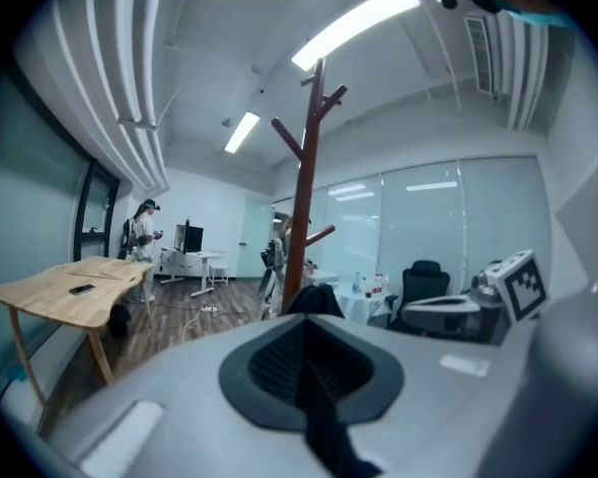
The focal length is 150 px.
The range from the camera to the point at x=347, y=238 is 2.6m.
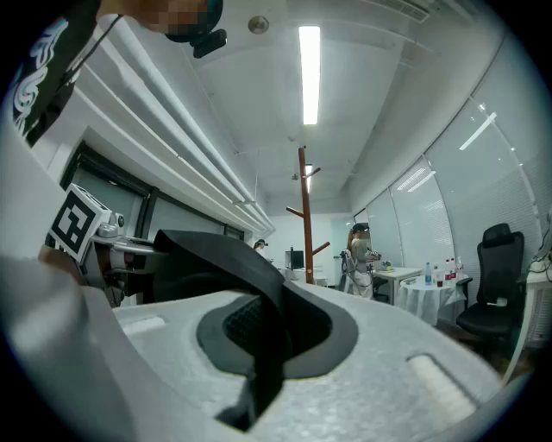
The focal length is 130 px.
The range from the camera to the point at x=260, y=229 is 4.3m.
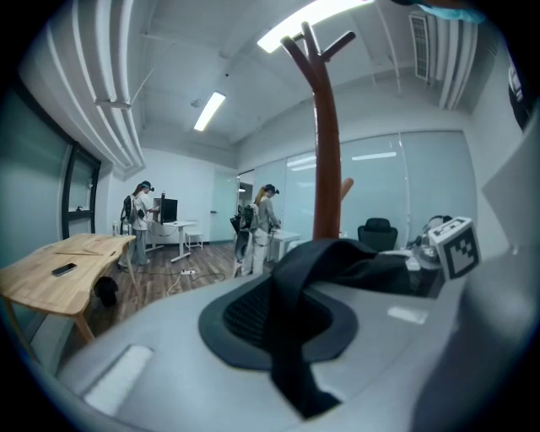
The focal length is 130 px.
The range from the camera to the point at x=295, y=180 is 2.7m.
